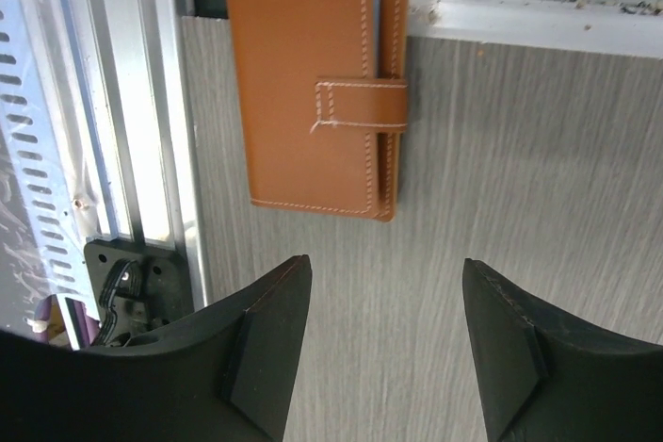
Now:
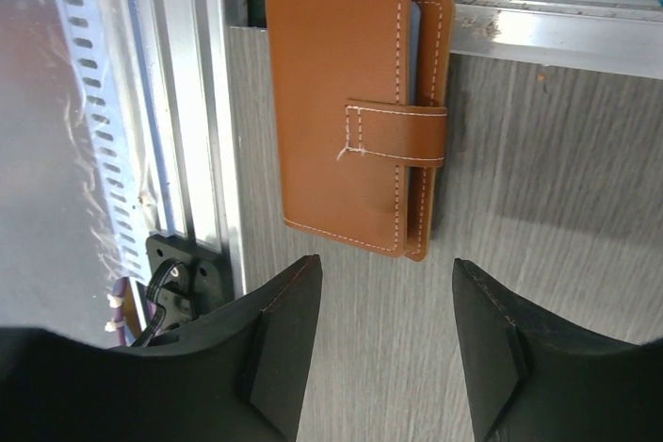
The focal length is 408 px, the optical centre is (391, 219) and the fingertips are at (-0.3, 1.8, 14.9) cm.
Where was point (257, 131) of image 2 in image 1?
[215, 119]
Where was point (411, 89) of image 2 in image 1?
[375, 65]
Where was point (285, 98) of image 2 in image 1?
[251, 81]
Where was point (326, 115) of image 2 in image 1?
[295, 93]
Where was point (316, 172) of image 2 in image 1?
[287, 148]
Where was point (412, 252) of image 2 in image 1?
[380, 214]
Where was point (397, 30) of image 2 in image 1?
[363, 13]
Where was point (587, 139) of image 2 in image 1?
[519, 100]
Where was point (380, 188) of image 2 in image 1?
[351, 156]
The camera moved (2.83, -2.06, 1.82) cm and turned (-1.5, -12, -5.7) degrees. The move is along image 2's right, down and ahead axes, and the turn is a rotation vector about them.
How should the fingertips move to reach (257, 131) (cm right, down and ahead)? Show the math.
Match in image 1: (215, 119)
Lens distortion: small
Without the rotation = (215, 119) rotated by (1.5, 12, 5.7) degrees = (319, 102)
Disparity in x = 319 - 257 = 62 px
Pixels from centre = 319 - 391 = -72 px
Depth = (focal length * move right - pixels from centre * move ahead) / disparity = (408 * 2.83 - (-72) * 1.82) / 62 = (1154.64 - (-131.04)) / 62 = 1285.68 / 62 = 20.7 cm
Right of the camera = (x - centre x) * depth / focal length = (257 - 391) * 20.7 / 408 = -6.8 cm
Down from the camera = (y - centre y) * depth / focal length = (131 - 219) * 20.7 / 408 = -4.5 cm
From the fingertips = (right, down, depth) - fingertips = (-6.8, -4.5, 20.7) - (-0.3, 1.8, 14.9) = (-6.5, -6.3, 5.8) cm
Between the fingers? no
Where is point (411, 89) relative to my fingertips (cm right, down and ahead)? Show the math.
Match in image 1: (375, 65)
Lens distortion: small
Without the rotation = (375, 65) rotated by (1.5, 12, 5.7) degrees = (478, 53)
Disparity in x = 478 - 411 = 67 px
Pixels from centre = 478 - 391 = 87 px
Depth = (focal length * move right - pixels from centre * move ahead) / disparity = (408 * 2.83 - 87 * 1.82) / 67 = (1154.64 - 158.34) / 67 = 996.3 / 67 = 14.9 cm
Right of the camera = (x - centre x) * depth / focal length = (411 - 391) * 14.9 / 408 = 0.7 cm
Down from the camera = (y - centre y) * depth / focal length = (89 - 219) * 14.9 / 408 = -4.7 cm
From the fingertips = (right, down, depth) - fingertips = (0.7, -4.7, 14.9) - (-0.3, 1.8, 14.9) = (1.0, -6.5, 0.0) cm
Between the fingers? no
